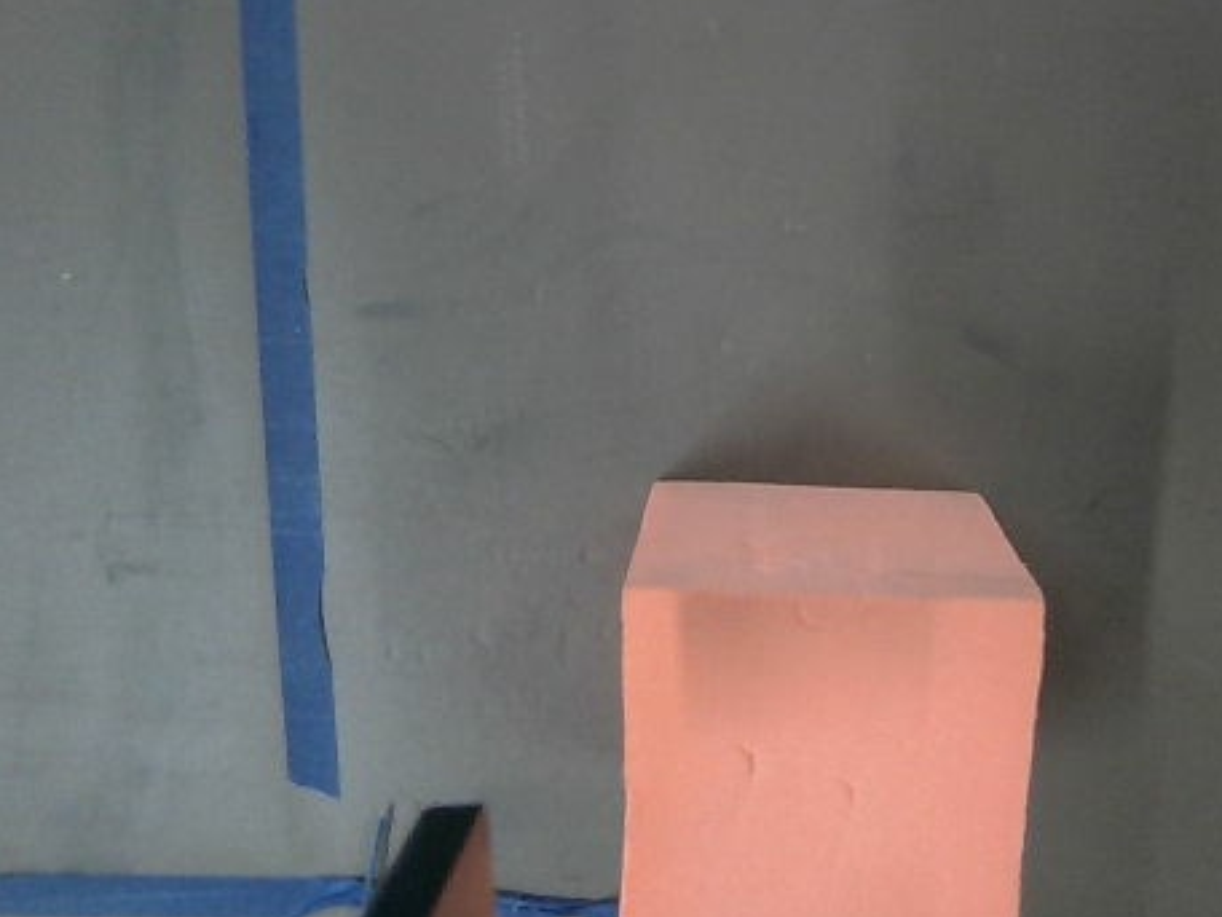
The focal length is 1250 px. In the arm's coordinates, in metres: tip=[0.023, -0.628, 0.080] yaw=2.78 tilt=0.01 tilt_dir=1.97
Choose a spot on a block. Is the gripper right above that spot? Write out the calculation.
Block: pixel (829, 765)
Going straight down, the gripper lands at: (852, 763)
Gap right in the image ≈ -0.003 m
Gap up in the image ≈ 0.000 m
Image right, in the arm's axes = (cos(yaw), sin(yaw)) = (cos(2.78), sin(2.78)) = (-0.935, 0.354)
Image up, in the arm's axes = (-sin(yaw), cos(yaw)) = (-0.354, -0.935)
Move = gap right × image right + gap up × image up = -0.003 × (-0.935, 0.354) + 0.000 × (-0.354, -0.935) = (0.003, -0.001) m
Goal = tip + move = (0.023, -0.628) + (0.003, -0.001) = (0.026, -0.629) m
Distance to move = √(0.003² + (-0.001)²) = 0.003 m
Lined up (within 0.02 m)? 0.003 < 0.02, so yes
